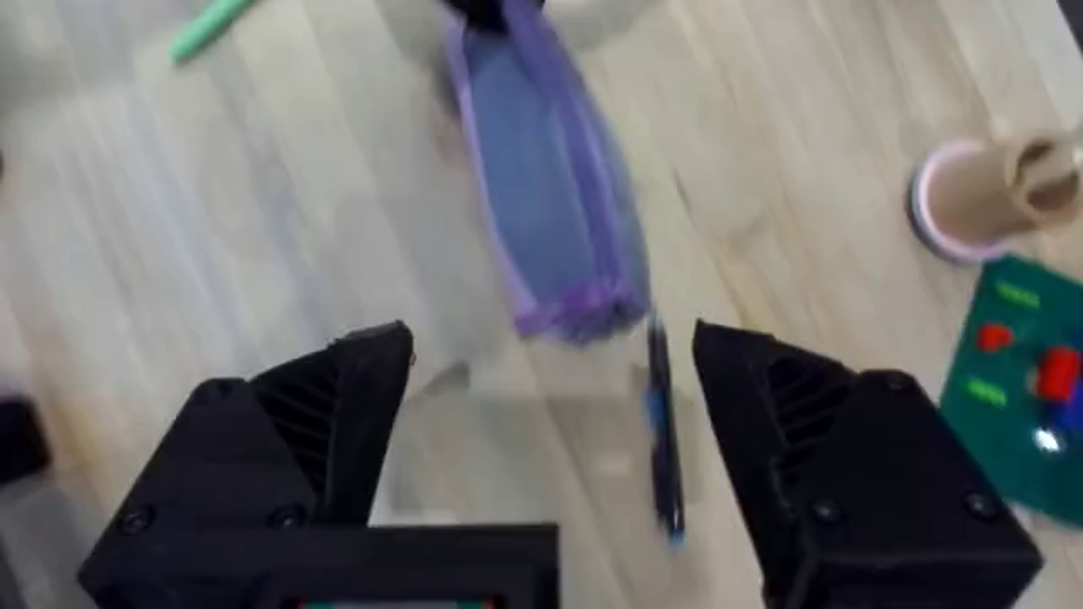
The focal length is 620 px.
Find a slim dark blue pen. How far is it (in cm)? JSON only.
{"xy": [660, 444], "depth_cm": 38.5}
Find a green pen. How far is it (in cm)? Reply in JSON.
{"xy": [214, 26], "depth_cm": 37.9}
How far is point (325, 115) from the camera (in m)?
0.388
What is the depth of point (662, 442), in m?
0.384
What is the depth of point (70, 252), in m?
0.365
